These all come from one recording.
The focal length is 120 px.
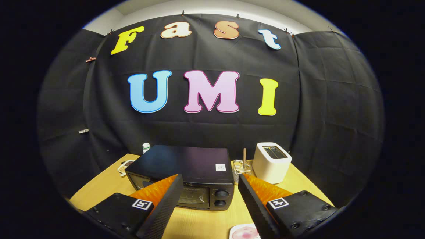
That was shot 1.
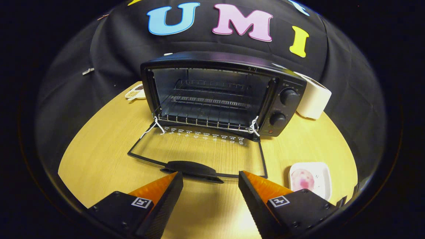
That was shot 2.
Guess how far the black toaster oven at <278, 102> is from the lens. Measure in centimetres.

Close to 20.7 centimetres.

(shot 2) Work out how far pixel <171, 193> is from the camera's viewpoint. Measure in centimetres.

9.1 centimetres.

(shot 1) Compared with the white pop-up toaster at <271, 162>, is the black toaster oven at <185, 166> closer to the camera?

Yep.

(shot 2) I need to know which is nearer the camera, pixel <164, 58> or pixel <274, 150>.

Pixel <164, 58> is closest.

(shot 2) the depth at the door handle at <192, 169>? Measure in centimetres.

Somewhere near 17.6 centimetres.

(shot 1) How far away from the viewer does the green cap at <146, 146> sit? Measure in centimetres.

Maybe 56.2 centimetres.

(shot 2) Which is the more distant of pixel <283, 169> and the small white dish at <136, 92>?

The more distant is the small white dish at <136, 92>.

